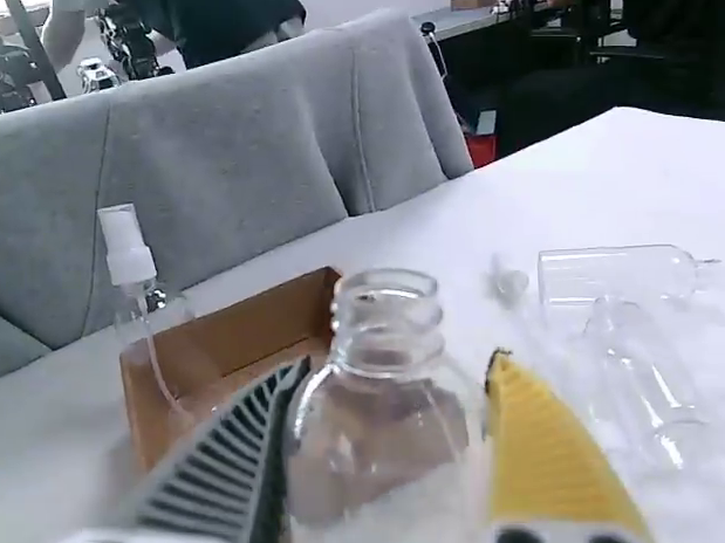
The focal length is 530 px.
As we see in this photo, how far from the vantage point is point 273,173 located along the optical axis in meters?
0.511

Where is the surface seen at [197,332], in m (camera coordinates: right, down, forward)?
(-0.107, 0.040, 0.342)

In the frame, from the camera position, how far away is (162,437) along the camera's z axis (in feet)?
0.983

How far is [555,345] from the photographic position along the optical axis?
0.305 m

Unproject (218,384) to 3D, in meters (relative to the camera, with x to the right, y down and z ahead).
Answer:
(-0.093, 0.073, 0.342)

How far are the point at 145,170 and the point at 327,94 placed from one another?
181 millimetres

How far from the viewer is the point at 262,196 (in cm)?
51.2

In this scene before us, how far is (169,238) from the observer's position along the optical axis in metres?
0.482

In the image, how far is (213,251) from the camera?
498mm

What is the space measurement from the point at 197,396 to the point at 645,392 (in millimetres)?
257

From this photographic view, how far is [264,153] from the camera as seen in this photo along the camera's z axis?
0.500 metres

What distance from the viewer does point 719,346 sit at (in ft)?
0.922

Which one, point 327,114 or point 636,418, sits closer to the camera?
point 636,418

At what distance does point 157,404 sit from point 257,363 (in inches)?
2.59

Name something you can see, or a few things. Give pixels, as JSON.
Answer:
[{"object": "clear bottle", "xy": [384, 412]}]

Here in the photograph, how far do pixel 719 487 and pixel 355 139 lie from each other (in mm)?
419

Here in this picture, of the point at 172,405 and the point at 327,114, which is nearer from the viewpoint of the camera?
the point at 172,405

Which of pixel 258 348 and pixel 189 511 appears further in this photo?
pixel 258 348
